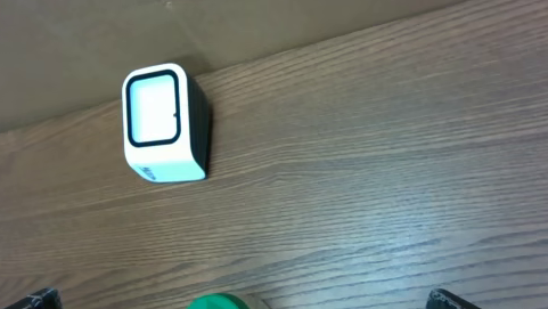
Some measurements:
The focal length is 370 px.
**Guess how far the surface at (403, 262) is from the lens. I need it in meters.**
0.353 m

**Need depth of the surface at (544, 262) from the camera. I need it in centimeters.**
32.3 cm

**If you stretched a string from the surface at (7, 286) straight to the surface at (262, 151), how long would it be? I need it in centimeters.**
41.5 cm

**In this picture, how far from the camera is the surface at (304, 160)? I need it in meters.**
0.421 m

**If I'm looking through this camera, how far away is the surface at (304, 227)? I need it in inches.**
15.5 in

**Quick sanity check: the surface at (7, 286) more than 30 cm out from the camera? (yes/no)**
yes

